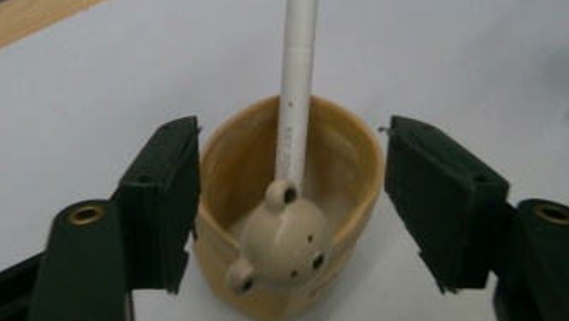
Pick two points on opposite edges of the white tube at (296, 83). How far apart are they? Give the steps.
Physical span ≈ 1.0 cm
Edge pixels: (281, 82), (308, 84)
Span in the image = √((308 − 281)² + (84 − 82)²) = 27 px
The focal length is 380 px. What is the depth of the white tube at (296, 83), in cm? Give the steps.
Distance from the camera = focal length × physical span ÷ span in the image = 380 × 1.0 ÷ 27 = 14.1 cm
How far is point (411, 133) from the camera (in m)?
0.091
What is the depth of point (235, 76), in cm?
27.7
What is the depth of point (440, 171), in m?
0.077
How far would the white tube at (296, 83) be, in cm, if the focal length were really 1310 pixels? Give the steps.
Distance from the camera = focal length × physical span ÷ span in the image = 1310 × 1.0 ÷ 27 = 48.5 cm
